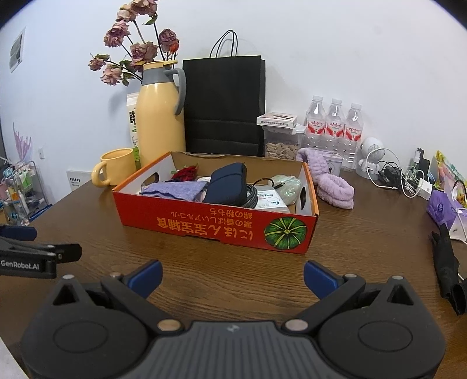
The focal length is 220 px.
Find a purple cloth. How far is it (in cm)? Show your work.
Location: (187, 191)
Endpoints: (140, 191), (201, 191)
Size in the image = 201 - 140 = 61 px
Real size ~ 10.4 cm
Depth = focal length * real size / size in the image = 220 * 10.4 / 61 = 37.5 cm
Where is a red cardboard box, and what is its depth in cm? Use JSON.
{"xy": [234, 225], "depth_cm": 30.8}
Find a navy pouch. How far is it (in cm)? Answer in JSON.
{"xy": [227, 184], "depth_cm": 34.1}
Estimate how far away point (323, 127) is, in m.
0.594
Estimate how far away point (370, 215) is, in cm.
41.4
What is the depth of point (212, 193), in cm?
33.9
